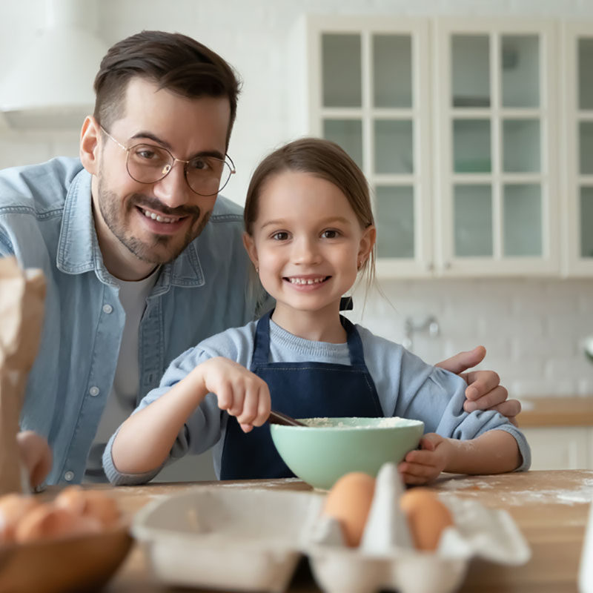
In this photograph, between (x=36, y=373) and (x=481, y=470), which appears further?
(x=36, y=373)

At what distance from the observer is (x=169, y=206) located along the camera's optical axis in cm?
160

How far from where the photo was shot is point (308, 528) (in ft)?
2.14

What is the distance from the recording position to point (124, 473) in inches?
46.4

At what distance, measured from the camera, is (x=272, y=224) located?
4.75 ft

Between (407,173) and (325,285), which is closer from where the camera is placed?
(325,285)

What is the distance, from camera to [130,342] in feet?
5.72

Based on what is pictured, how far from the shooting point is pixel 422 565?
0.53 m

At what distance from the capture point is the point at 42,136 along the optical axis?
3477mm

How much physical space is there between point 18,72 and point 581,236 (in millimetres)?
2479

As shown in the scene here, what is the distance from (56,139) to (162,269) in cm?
198

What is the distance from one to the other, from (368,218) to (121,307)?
56cm

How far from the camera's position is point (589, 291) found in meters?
3.84

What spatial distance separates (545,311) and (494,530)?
334cm

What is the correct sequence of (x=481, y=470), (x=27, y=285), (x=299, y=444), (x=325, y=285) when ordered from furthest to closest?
(x=325, y=285) > (x=481, y=470) > (x=299, y=444) > (x=27, y=285)

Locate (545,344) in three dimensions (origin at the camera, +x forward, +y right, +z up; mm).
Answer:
(3807, 1229, -236)

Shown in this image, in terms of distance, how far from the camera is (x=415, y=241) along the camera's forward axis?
11.1 ft

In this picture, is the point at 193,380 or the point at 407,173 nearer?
the point at 193,380

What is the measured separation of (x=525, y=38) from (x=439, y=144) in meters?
0.64

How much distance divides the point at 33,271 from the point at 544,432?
8.99ft

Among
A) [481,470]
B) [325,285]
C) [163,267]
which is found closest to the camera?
[481,470]

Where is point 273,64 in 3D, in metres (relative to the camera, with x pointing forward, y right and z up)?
(3.66, -0.11, 1.10)

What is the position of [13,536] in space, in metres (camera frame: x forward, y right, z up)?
(0.53, -0.19, -0.17)
